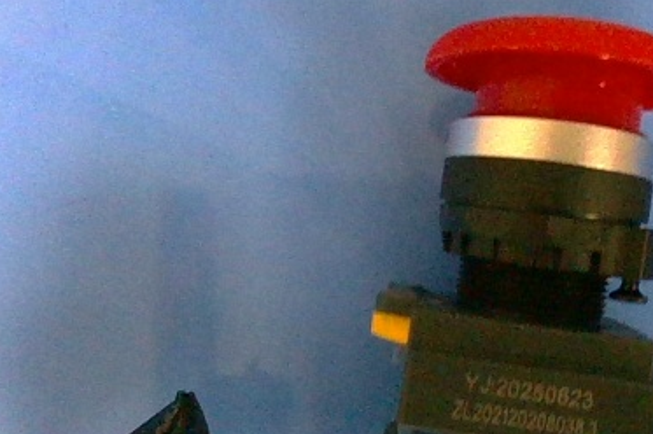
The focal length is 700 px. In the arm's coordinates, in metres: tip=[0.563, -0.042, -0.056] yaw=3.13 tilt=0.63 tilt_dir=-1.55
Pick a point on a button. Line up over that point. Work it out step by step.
Button: pixel (529, 356)
Where the gripper would land: (475, 405)
Offset right in the image: about 0.005 m
Offset up in the image: about 0.008 m
Image right, in the arm's axes = (cos(yaw), sin(yaw)) = (cos(3.13), sin(3.13)) = (-1.000, 0.012)
Image up, in the arm's axes = (-sin(yaw), cos(yaw)) = (-0.012, -1.000)
Move = offset right * image right + offset up * image up = 0.005 * (-1.000, 0.012) + 0.008 * (-0.012, -1.000) = (-0.005, -0.008) m
Goal = tip + move = (0.563, -0.042) + (-0.005, -0.008) = (0.558, -0.050) m
Length of the move = sqrt((-0.005)^2 + (-0.008)^2) = 0.009 m
Lined up before the move (within 0.02 m)? 0.009 < 0.02, so yes
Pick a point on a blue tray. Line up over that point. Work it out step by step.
Blue tray: pixel (119, 179)
Where the gripper would land: (475, 405)
Offset right in the image: about -0.062 m
Offset up in the image: about 0.036 m
Image right, in the arm's axes = (cos(yaw), sin(yaw)) = (cos(3.13), sin(3.13)) = (-1.000, 0.012)
Image up, in the arm's axes = (-sin(yaw), cos(yaw)) = (-0.012, -1.000)
Move = offset right * image right + offset up * image up = -0.062 * (-1.000, 0.012) + 0.036 * (-0.012, -1.000) = (0.062, -0.037) m
Goal = tip + move = (0.563, -0.042) + (0.062, -0.037) = (0.625, -0.079) m
Length of the move = sqrt(0.062^2 + (-0.037)^2) = 0.072 m
Lined up before the move (within 0.02 m)? 0.072 >= 0.02, so no
